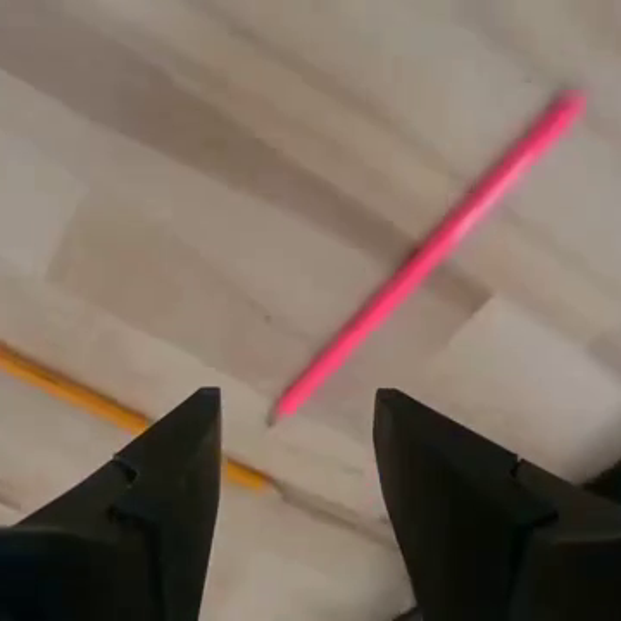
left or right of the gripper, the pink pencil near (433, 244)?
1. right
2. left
1.
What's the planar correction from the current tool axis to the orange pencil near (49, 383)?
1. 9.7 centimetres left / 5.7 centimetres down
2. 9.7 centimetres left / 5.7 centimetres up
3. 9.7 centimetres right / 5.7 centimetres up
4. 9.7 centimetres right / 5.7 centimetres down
1.
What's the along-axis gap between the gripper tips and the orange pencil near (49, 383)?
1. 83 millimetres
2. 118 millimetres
2.
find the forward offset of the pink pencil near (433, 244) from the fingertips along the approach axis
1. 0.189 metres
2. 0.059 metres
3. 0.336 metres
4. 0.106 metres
4.
